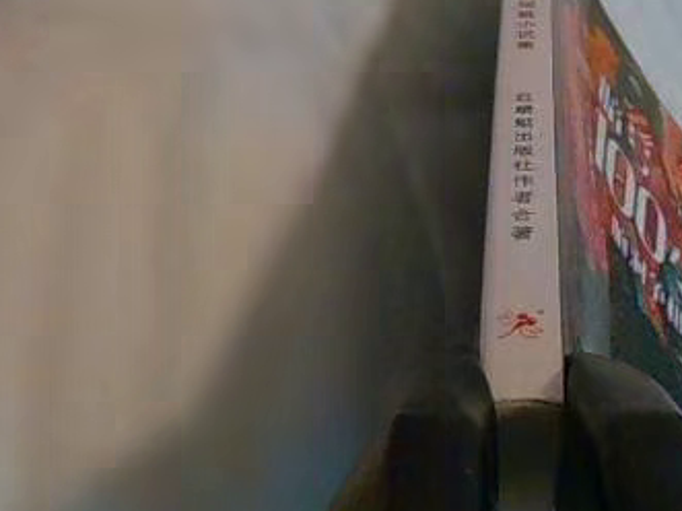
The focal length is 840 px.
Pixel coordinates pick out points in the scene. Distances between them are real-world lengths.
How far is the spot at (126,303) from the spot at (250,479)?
Estimated: 3.5 cm.
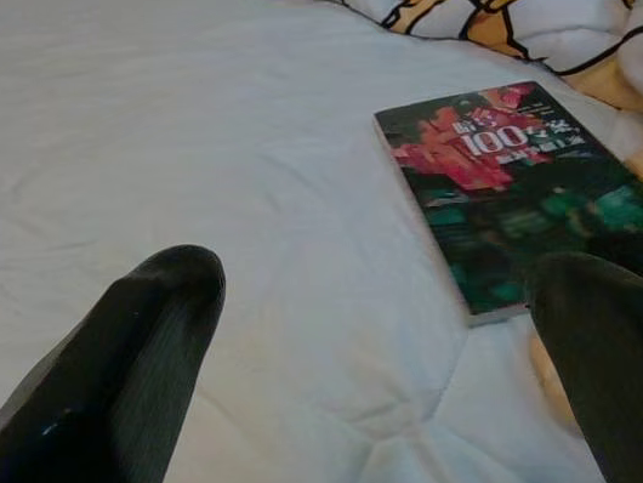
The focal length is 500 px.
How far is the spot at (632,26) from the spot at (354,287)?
Estimated: 28.4 cm.
